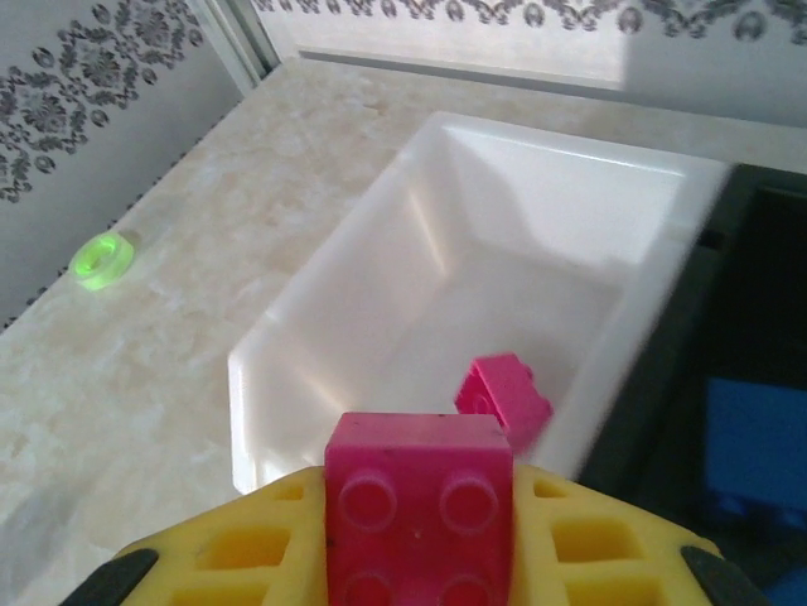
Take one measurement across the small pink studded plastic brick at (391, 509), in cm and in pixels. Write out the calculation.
Real size ≈ 2.8 cm
Edge pixels: (327, 509), (511, 509)
Size in pixels = 511 - 327 = 184 px
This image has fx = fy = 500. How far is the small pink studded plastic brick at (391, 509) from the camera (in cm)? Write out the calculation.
Distance from the camera = focal length · real size / size in pixels = 500 · 2.8 / 184 = 7.6 cm
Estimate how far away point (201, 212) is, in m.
0.37
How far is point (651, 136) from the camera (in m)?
0.28
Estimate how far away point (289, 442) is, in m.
0.21
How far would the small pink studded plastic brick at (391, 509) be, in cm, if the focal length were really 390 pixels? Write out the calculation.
Distance from the camera = focal length · real size / size in pixels = 390 · 2.8 / 184 = 5.9 cm
